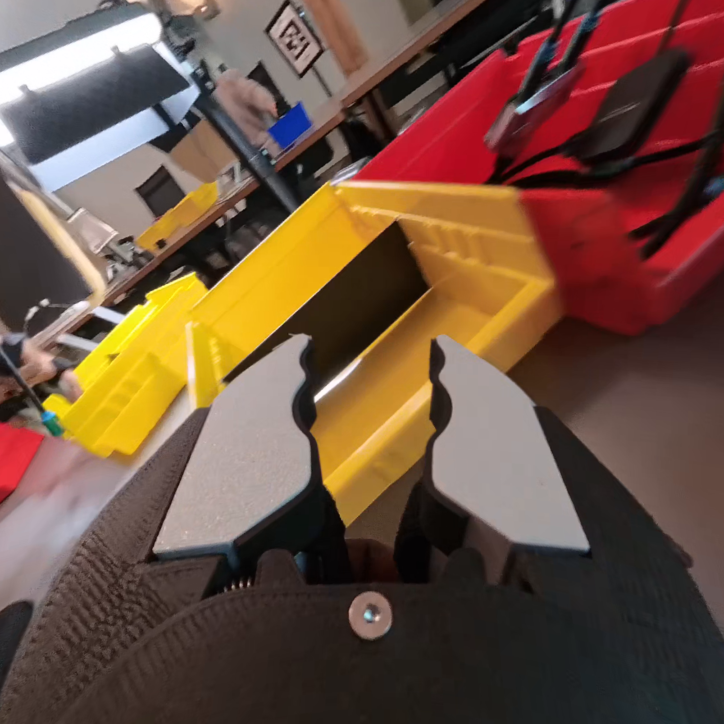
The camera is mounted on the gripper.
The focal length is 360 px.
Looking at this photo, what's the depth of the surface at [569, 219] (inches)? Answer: approx. 6.5 inches
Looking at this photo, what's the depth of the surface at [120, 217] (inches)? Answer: approx. 185.3 inches
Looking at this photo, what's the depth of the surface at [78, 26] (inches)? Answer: approx. 18.6 inches
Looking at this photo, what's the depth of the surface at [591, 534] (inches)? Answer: approx. 2.4 inches
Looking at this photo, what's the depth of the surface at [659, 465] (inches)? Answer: approx. 6.3 inches
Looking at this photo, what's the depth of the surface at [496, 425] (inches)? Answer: approx. 3.3 inches
